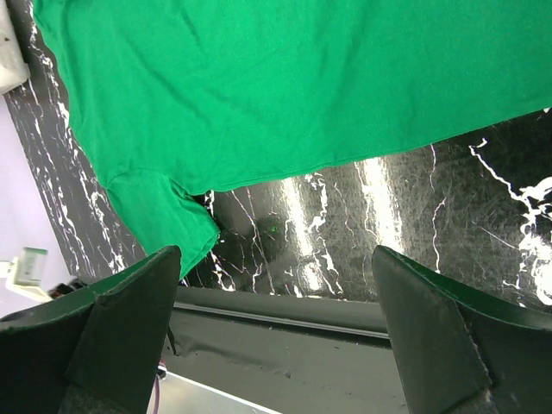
**Compare the depth of the point at [456, 179] and the point at [479, 368]. Which is farther?**
The point at [456, 179]

**Depth to the point at [204, 160], please.**
14.5 inches

**What depth would a depth sensor at the camera report for the point at [360, 189]?**
10.7 inches

**How far into the scene is the point at [486, 108], counting from the camera?**
8.1 inches

**How far is the point at [442, 369] from me, looking through this camera?**
3.5 inches

**From where this photo was taken, how far away is the point at [241, 283]?**
15.5 inches

**How far is it from the point at [241, 283] over to the point at [479, 368]?**
13.3 inches

